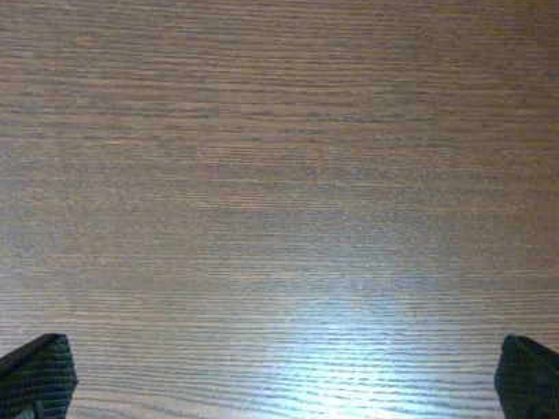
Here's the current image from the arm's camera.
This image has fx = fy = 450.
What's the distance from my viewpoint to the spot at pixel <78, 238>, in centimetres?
24.6 cm
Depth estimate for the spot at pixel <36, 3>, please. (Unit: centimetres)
22.3 cm
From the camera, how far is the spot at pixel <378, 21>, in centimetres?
23.5 cm
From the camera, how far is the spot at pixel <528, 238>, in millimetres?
261 mm
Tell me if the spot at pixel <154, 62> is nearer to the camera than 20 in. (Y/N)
Y
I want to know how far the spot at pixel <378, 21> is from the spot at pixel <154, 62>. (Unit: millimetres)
122 mm
